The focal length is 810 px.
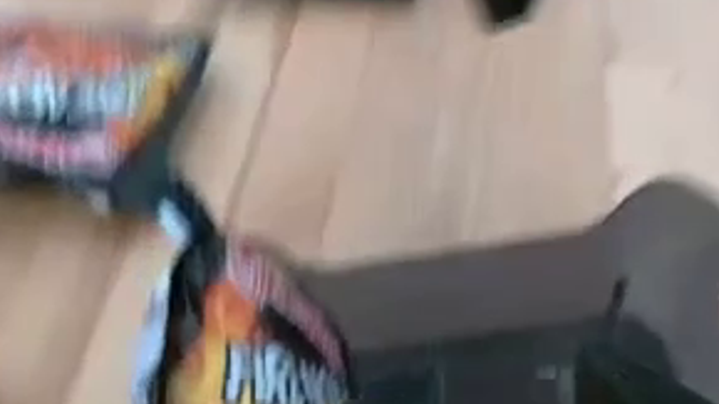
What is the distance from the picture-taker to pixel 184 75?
17.54 inches

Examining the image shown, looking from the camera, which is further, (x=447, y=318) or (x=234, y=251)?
(x=447, y=318)

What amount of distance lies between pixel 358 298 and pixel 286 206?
0.223 feet

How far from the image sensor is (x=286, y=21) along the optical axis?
501 millimetres

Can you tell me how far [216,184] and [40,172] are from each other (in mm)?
83

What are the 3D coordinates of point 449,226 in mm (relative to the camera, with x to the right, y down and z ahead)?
(45, 12, 388)

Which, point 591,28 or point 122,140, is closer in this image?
point 122,140

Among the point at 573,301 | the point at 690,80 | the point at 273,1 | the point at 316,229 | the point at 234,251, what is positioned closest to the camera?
the point at 234,251

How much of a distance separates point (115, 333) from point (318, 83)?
0.594ft

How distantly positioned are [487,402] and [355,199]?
12.7cm

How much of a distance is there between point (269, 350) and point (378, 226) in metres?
0.170

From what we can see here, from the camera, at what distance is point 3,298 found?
384 millimetres

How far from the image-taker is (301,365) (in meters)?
0.243

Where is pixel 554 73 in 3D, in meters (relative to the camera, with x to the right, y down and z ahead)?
(0.112, -0.073, 0.452)

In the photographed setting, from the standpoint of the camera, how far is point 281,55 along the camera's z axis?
18.94 inches

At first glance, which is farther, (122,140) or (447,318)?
(122,140)

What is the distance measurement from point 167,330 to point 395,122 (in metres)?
0.246

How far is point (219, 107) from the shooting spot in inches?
17.97

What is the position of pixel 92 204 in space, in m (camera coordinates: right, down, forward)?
(-0.128, 0.002, 0.398)

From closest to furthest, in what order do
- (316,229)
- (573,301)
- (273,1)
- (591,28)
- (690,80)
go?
(573,301) < (316,229) < (690,80) < (591,28) < (273,1)

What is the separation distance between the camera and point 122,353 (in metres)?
0.359

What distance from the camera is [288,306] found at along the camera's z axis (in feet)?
0.832

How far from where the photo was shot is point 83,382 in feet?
1.155
